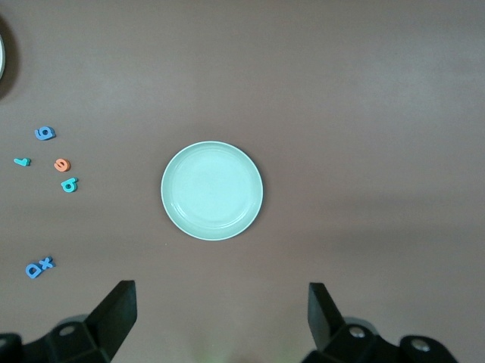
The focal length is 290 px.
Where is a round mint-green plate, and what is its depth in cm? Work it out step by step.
Position in the image: (211, 181)
Edge pixels: (161, 190), (262, 190)
Apparent size = 262 - 161 = 101 px
True size ~ 19.8 cm
Distance = focal length * true size / apparent size = 290 * 19.8 / 101 = 56.9 cm
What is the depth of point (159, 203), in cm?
60.3
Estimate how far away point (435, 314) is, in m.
0.63
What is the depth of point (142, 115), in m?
0.57
